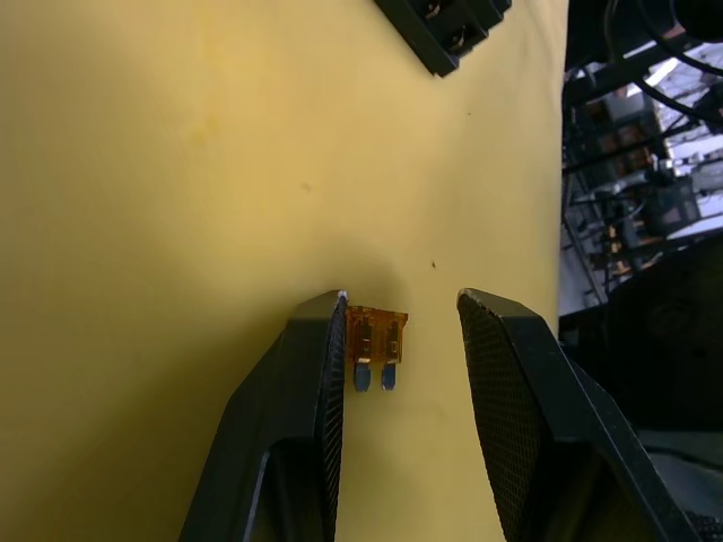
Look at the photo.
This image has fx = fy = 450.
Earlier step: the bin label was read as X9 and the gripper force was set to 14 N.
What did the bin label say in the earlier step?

X9

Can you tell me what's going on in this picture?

Two black gripper fingers are positioned on either side of a small orange blade fuse on a yellow surface, with a black object nearby and a cluttered background.

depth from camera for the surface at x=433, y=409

~11.2 centimeters

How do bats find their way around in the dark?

Many bats use echolocation, making sounds and listening for the echoes.

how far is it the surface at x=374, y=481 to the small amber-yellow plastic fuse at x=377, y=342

~2.9 centimeters

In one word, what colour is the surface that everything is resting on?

Yellow

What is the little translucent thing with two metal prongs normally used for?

Protecting an electrical circuit

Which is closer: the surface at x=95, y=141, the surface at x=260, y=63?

the surface at x=95, y=141

